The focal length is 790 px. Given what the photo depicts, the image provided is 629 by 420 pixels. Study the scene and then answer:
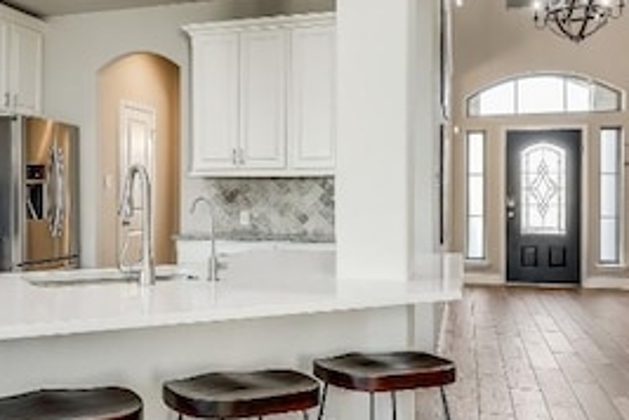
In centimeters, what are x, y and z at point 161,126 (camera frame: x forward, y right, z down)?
(795, -158, -86)

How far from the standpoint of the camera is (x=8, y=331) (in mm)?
1771

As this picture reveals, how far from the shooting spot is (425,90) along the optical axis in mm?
4878

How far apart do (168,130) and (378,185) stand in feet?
18.9

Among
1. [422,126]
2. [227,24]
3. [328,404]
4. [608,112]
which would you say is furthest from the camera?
[608,112]

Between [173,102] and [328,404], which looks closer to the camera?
[328,404]

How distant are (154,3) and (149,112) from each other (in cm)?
168

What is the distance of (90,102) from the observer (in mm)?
6287

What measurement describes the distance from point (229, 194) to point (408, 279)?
367cm

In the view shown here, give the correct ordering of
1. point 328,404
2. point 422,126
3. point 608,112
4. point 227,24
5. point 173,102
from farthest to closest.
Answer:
1. point 608,112
2. point 173,102
3. point 227,24
4. point 422,126
5. point 328,404

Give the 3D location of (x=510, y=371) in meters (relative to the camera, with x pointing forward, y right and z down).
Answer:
(5.48, 1.26, 1.06)

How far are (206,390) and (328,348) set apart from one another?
66 cm

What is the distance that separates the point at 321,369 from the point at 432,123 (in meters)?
3.04

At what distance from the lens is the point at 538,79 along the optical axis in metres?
10.8

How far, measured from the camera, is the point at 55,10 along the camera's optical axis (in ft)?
20.2

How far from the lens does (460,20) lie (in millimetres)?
10912

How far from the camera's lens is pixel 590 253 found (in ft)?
34.9

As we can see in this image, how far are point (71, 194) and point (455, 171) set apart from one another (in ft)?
20.0

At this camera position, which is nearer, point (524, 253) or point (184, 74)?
point (184, 74)

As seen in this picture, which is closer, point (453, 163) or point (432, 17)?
point (432, 17)

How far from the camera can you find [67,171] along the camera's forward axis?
5.84 metres

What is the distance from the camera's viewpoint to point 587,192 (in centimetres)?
1063

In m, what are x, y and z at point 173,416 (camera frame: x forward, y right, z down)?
(2.38, -0.43, 0.62)
